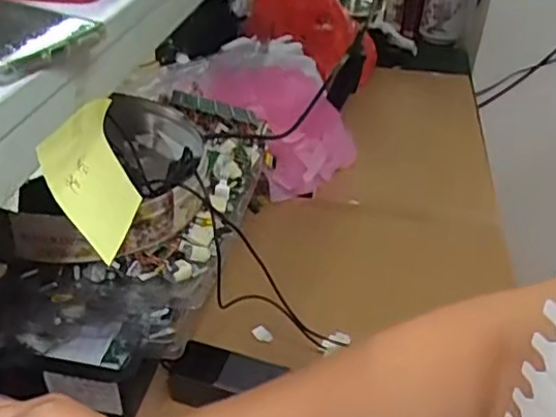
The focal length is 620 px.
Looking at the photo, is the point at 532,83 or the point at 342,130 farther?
the point at 532,83

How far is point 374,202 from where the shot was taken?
1.086 m

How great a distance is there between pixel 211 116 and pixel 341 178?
287 mm

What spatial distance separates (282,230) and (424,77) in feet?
2.749

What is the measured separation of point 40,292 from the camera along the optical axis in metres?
0.654

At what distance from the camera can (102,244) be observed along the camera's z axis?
1.129 ft

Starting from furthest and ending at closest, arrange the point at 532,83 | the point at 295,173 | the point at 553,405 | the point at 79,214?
the point at 532,83, the point at 295,173, the point at 79,214, the point at 553,405

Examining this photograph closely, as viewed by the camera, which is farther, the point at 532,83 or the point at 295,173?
the point at 532,83

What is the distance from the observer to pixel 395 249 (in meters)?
1.139

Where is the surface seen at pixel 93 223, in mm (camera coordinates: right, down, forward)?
(-102, 8, 345)

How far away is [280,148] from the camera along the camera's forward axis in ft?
3.410

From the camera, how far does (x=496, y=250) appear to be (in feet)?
3.703

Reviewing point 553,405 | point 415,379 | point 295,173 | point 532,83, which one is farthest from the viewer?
point 532,83

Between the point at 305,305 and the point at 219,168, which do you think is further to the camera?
the point at 305,305

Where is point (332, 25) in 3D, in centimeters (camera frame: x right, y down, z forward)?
(14.9, -50.2, 171.3)

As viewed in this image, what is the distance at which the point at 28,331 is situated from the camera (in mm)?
661

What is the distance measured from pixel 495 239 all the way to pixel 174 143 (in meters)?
0.613

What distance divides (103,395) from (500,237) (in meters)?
0.743

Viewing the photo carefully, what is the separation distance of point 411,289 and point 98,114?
940 mm

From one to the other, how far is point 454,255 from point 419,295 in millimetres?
130

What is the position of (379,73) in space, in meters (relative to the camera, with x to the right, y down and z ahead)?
(0.257, -0.340, 1.576)

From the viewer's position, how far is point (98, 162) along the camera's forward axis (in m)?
0.377

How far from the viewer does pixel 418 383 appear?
37.1cm
